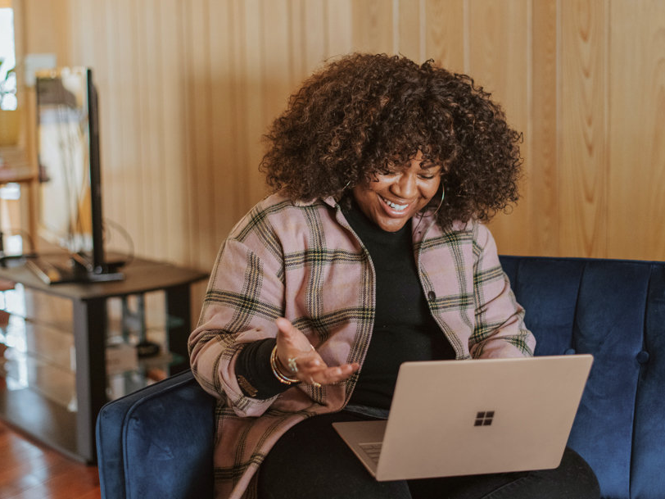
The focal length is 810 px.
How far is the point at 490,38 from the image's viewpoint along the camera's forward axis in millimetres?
2055

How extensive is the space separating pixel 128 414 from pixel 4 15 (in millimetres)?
5630

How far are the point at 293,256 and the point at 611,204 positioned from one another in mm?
857

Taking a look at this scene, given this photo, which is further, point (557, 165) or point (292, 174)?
point (557, 165)

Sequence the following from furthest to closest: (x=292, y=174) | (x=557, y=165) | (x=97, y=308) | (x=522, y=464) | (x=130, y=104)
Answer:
(x=130, y=104) > (x=97, y=308) > (x=557, y=165) > (x=292, y=174) > (x=522, y=464)

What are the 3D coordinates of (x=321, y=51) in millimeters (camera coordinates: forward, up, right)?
(2377, 580, -32)

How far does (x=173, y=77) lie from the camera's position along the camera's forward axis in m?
2.82

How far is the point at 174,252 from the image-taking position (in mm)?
2946

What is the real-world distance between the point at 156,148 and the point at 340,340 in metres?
1.65

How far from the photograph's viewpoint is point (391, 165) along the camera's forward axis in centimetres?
151

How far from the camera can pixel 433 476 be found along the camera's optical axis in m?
1.26

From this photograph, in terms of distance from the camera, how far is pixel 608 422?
158cm

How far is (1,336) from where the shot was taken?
122 inches

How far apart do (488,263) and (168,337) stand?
1460mm

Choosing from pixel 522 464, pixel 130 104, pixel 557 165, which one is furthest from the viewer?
pixel 130 104

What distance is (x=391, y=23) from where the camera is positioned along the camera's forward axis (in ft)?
7.23

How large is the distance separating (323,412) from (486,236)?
529 millimetres

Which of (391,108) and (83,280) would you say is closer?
(391,108)

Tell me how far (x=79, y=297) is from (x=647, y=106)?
1673mm

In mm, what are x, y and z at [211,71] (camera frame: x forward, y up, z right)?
(2691, 590, -401)

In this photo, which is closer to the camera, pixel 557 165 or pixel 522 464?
pixel 522 464

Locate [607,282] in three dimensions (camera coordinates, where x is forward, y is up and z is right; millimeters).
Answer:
(1652, -67, 558)

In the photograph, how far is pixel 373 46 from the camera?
2249mm
